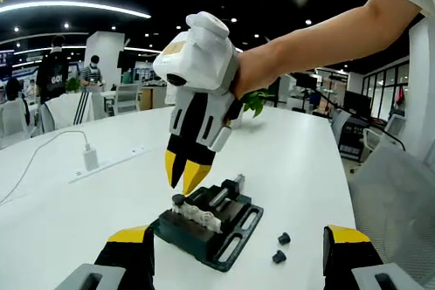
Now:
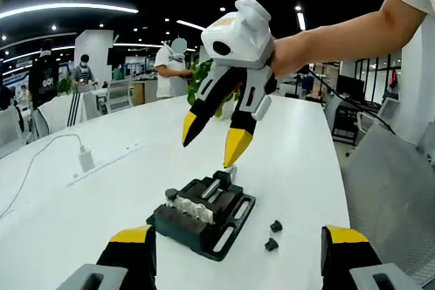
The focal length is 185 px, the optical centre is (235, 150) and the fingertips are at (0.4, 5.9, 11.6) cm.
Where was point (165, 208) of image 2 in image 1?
[171, 214]
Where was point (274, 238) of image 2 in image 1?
[282, 251]
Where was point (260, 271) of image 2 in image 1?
[266, 282]
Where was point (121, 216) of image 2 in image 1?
[124, 218]
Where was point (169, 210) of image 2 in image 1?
[174, 217]
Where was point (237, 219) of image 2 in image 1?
[244, 230]
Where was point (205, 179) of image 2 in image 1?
[213, 187]
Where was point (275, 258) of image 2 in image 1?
[282, 270]
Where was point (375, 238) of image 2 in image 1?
[381, 253]
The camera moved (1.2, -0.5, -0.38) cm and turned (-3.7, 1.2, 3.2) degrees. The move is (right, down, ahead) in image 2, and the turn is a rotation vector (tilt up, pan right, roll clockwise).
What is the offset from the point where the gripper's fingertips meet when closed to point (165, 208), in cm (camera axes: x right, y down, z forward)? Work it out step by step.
In image 1: (171, 214)
Lens distortion: small
Without the rotation = (171, 214) rotated by (3.7, -1.2, -3.2) degrees = (171, 205)
Parallax in x = 171 − 165 = 6 px, too small to triangulate
Depth ≈ 24.3 cm
Right of the camera ≈ -10.1 cm
Down from the camera ≈ 8.3 cm
From the fingertips = (right, down, depth) − fingertips = (-10.1, 8.3, 24.3) − (0.4, 5.9, 11.6) = (-10.5, 2.4, 12.7) cm
Between the fingers? no
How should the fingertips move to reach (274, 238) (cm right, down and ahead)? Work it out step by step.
In image 1: (282, 251)
Lens distortion: too large to triangulate
Depth ≈ 25.9 cm
Right of the camera ≈ 6.1 cm
Down from the camera ≈ 13.7 cm
From the fingertips = (right, down, depth) − fingertips = (6.1, 13.7, 25.9) − (0.4, 5.9, 11.6) = (5.7, 7.8, 14.3) cm
Between the fingers? no
